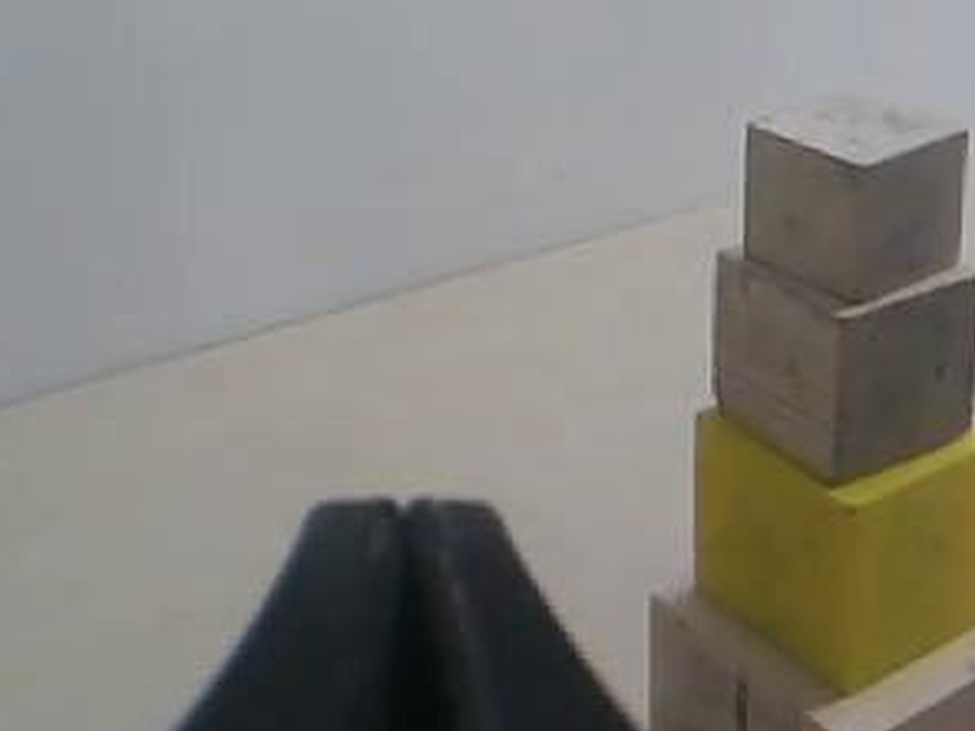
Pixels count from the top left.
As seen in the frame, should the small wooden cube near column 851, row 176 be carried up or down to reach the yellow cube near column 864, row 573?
Down
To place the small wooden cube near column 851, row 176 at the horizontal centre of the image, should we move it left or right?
Left
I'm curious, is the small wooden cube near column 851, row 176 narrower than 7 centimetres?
Yes
